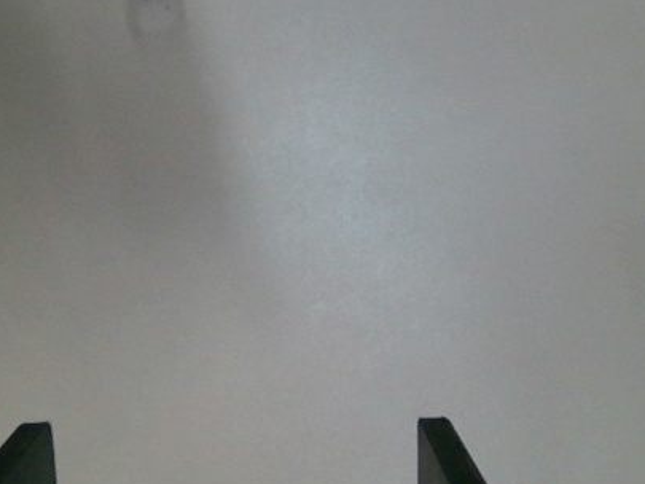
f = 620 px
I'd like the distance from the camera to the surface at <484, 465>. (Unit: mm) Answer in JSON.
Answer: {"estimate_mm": 625}
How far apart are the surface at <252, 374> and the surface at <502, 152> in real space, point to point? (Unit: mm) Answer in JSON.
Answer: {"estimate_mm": 305}
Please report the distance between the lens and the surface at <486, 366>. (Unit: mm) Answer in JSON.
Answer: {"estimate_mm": 602}
